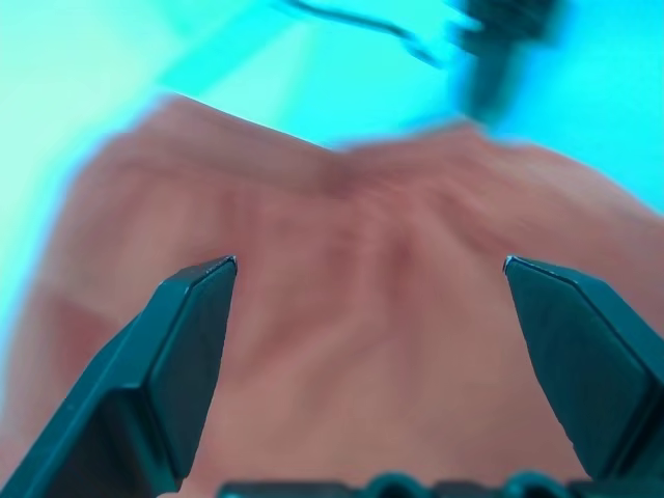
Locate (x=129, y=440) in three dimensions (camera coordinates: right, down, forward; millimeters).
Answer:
(-31, 29, 62)

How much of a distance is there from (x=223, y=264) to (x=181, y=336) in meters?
0.03

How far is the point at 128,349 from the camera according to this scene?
0.214 feet

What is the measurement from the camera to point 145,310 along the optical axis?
0.240 feet

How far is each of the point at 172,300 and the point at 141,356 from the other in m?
0.01

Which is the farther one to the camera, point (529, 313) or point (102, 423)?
point (529, 313)

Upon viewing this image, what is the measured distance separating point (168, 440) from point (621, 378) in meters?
0.07

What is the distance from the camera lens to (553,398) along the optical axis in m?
0.08

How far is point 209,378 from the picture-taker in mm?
84

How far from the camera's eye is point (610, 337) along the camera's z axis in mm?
68

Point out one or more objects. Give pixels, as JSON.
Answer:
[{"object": "shorts", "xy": [341, 341]}]

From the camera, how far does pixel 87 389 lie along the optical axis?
6.0 cm

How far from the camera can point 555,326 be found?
0.09 m

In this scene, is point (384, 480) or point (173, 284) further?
point (173, 284)

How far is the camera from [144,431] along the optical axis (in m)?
0.06

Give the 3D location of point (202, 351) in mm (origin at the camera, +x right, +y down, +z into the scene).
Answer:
(-25, 20, 80)

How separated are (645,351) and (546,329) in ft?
0.09
